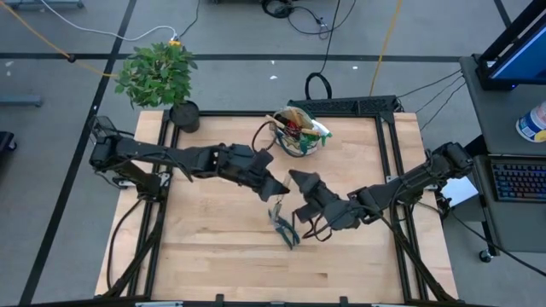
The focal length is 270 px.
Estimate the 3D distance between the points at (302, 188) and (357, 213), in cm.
13.9
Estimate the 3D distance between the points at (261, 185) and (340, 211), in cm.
20.5
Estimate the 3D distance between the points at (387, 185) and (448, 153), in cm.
18.3
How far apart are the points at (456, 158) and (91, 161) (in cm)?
90.2
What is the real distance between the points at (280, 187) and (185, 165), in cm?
25.6
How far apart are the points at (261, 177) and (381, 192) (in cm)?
30.1
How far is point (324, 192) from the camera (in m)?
0.69
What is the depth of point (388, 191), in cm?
64.3
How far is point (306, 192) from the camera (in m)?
0.63
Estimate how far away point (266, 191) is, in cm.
66.2
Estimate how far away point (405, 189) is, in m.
0.64
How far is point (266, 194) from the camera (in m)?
0.66
